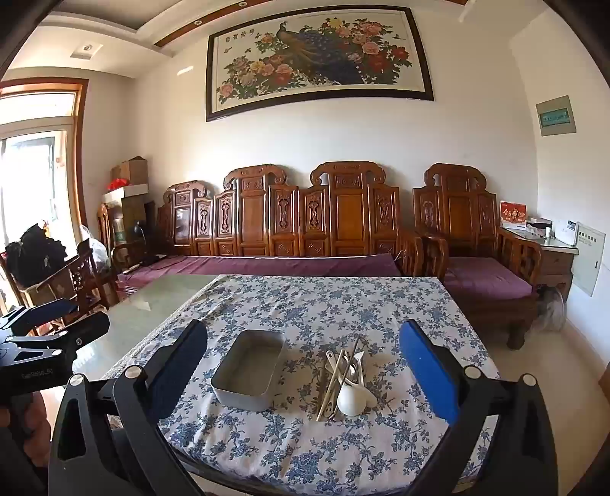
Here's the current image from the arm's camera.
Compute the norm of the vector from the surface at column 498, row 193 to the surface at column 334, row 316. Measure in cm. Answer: 167.7 cm
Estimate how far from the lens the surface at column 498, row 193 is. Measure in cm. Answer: 130.2 cm
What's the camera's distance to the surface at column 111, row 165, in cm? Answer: 191.0 cm
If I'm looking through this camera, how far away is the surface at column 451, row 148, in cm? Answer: 132.7 cm
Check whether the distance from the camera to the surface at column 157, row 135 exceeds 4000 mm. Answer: no
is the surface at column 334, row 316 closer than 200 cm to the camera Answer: yes
